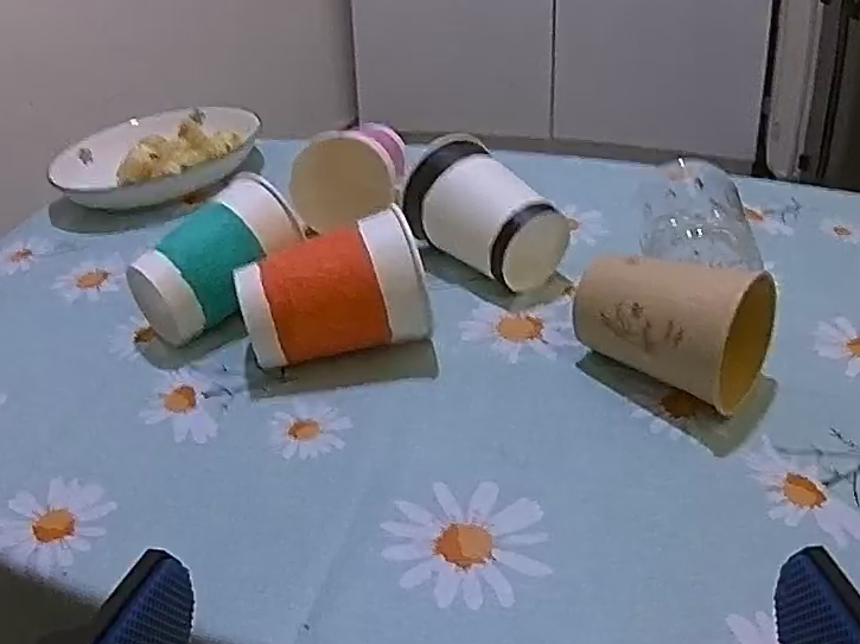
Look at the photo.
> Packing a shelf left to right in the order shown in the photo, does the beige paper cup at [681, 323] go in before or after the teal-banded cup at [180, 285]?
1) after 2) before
1
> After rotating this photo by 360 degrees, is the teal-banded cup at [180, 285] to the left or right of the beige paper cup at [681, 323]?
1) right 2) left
2
